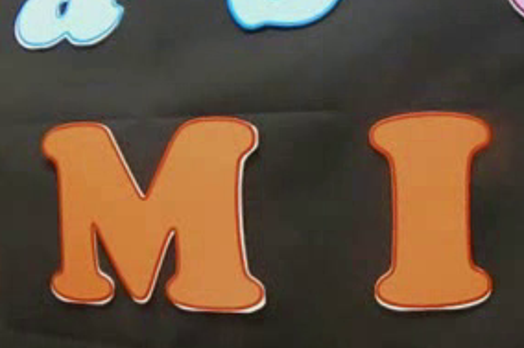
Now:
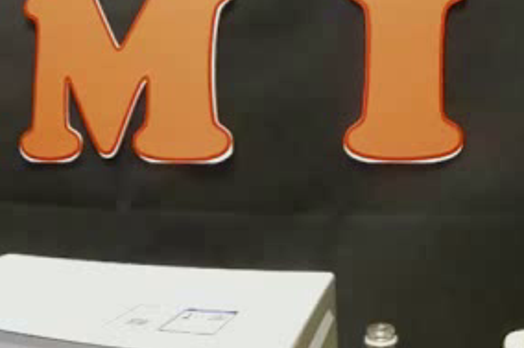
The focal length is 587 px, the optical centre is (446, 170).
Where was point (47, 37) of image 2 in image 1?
[68, 181]
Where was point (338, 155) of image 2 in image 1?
[369, 304]
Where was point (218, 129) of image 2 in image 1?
[250, 281]
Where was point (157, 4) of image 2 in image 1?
[179, 154]
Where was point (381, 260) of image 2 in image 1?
out of view
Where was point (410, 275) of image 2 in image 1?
out of view
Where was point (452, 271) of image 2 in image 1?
out of view
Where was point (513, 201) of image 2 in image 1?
out of view
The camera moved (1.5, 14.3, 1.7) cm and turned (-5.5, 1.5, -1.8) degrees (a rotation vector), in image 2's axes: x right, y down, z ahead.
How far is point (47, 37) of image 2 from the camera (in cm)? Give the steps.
Match in image 1: (68, 181)
Lens distortion: too large to triangulate
Depth by eye ≈ 69.2 cm
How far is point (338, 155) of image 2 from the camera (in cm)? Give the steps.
Match in image 1: (369, 304)
Lens distortion: too large to triangulate
Depth by eye ≈ 73.5 cm
